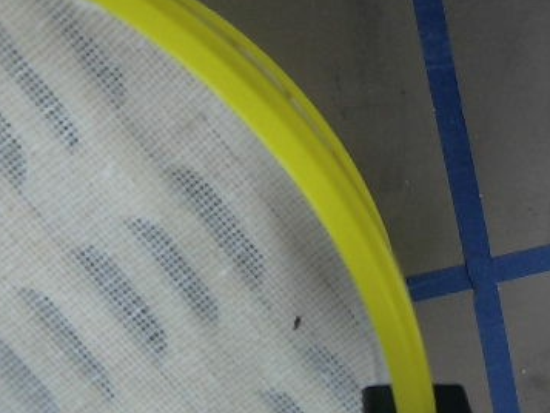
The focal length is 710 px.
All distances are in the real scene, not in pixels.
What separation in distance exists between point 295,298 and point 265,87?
0.191 ft

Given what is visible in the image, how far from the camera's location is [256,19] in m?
0.24

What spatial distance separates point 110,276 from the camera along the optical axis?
169 millimetres

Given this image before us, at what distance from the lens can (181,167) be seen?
0.16 metres

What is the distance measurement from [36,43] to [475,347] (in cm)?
18.5

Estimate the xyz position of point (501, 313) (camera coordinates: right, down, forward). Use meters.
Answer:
(0.083, 0.040, 0.258)

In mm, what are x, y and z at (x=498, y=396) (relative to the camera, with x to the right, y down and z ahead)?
(84, 72, 264)

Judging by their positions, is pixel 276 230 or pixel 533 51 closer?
pixel 276 230

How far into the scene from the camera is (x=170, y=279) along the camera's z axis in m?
0.17

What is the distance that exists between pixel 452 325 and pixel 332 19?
0.12 m

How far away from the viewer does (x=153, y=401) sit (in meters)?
0.17

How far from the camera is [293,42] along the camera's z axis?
0.788 feet

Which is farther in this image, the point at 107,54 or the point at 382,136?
the point at 382,136

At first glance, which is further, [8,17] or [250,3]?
[250,3]

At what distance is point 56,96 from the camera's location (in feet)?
0.51

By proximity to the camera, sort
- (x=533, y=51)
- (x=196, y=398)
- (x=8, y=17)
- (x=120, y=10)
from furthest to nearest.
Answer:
(x=533, y=51)
(x=196, y=398)
(x=8, y=17)
(x=120, y=10)

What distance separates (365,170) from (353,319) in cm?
9.7

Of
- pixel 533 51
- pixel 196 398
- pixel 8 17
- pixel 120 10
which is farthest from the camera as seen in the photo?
pixel 533 51

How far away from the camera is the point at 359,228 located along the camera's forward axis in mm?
126

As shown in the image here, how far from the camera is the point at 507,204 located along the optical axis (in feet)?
0.82

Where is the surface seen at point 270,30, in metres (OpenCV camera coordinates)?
(-0.002, -0.060, 0.240)

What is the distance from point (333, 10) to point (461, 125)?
60 mm
